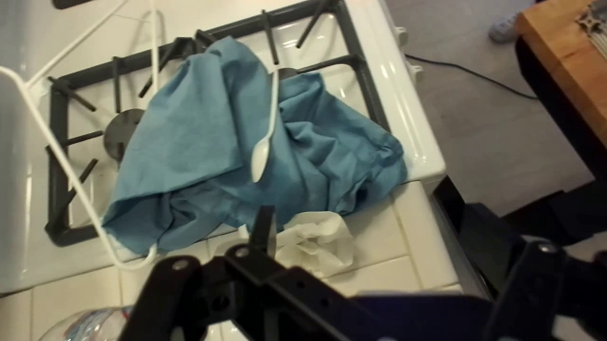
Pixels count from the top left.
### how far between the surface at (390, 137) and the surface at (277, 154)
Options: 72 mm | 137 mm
137 mm

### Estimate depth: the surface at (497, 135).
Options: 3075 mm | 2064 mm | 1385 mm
1385 mm

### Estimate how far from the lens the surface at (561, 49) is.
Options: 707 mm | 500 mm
500 mm

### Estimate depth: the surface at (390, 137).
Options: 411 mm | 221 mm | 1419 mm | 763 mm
411 mm

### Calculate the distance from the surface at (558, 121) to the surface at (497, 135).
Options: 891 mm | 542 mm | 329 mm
891 mm

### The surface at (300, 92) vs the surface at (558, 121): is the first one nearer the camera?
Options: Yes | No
Yes

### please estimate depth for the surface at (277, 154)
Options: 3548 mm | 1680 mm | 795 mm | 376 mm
376 mm

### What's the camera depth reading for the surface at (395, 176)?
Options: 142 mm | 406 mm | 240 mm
406 mm

